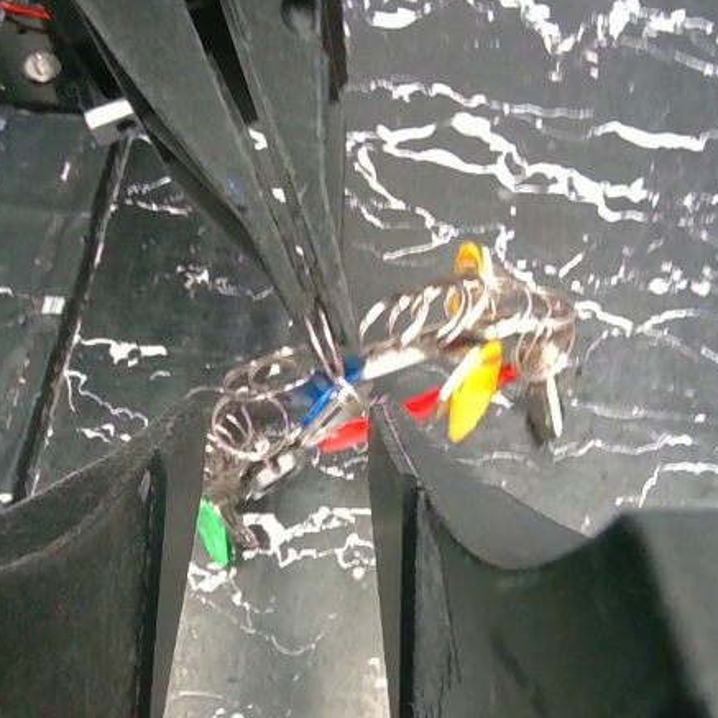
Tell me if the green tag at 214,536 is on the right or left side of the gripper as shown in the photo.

left

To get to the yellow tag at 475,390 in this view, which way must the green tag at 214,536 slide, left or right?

right

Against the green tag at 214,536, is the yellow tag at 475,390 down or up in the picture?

up

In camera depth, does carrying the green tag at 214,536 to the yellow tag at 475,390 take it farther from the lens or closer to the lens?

closer

